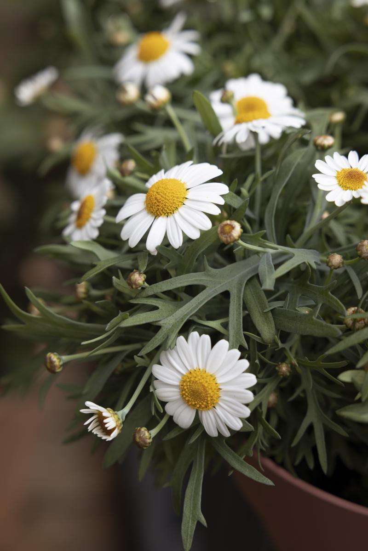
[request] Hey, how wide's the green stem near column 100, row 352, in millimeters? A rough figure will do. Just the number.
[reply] 2
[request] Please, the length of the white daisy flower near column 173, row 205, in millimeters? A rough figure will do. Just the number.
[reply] 43
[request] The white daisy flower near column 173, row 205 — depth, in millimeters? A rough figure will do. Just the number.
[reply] 290
